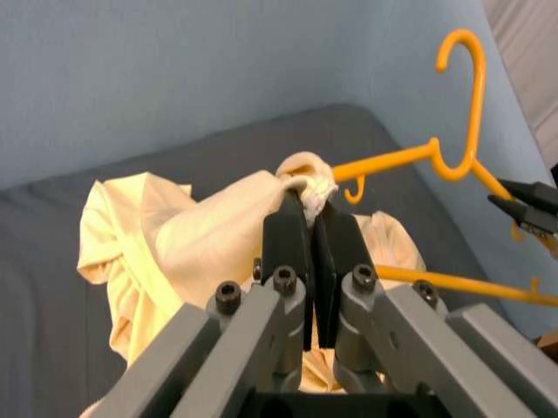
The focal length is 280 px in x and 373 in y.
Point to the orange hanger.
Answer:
(392,158)

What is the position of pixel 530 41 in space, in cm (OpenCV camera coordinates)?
(78.9, -39.4, 86.2)

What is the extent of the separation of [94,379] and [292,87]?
1.984ft

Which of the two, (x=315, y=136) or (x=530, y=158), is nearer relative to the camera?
(x=530, y=158)

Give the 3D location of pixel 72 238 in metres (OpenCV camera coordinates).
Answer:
(-0.361, 0.036, 0.500)

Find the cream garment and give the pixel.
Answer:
(200, 236)

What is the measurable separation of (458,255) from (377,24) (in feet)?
1.476

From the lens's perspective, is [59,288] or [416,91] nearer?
[59,288]

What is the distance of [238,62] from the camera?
61.4 cm

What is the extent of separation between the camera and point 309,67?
702mm

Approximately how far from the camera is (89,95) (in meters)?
0.519

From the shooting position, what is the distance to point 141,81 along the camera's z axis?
545 mm

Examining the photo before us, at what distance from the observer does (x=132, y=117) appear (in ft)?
1.908

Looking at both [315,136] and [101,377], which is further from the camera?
[315,136]

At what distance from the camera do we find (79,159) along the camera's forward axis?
1.917 ft

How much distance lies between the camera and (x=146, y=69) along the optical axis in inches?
21.15

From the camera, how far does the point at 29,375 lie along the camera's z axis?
382mm

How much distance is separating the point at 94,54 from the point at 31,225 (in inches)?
10.19

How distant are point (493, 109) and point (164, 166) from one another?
0.671 m
